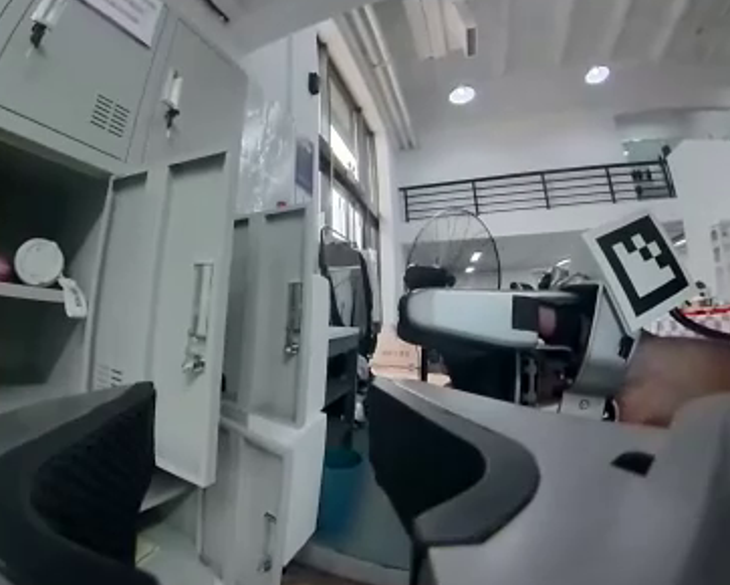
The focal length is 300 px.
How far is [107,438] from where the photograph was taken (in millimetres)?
64

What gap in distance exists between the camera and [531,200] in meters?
5.441

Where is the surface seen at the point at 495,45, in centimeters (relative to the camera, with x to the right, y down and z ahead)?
(266.4, -415.8, 449.5)

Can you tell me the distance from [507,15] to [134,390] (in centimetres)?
634.0

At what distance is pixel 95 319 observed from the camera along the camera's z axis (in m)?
0.347

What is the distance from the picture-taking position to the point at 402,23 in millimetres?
3842

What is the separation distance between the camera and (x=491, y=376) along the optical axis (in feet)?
0.763

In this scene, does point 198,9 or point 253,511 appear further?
point 198,9

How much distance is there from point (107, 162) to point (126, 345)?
30.3 centimetres

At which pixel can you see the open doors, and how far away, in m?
(188, 319), 0.323 m

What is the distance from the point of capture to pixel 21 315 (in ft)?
1.350

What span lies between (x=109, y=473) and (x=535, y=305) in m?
0.213

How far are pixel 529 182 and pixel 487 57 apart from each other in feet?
7.887

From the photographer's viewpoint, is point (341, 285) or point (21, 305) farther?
point (341, 285)

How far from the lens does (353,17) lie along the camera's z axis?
315.9 centimetres

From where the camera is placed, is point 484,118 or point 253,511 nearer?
point 253,511

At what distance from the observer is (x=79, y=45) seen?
0.242 meters

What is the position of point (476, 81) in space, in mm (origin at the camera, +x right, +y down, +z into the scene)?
(2515, -4011, 5383)
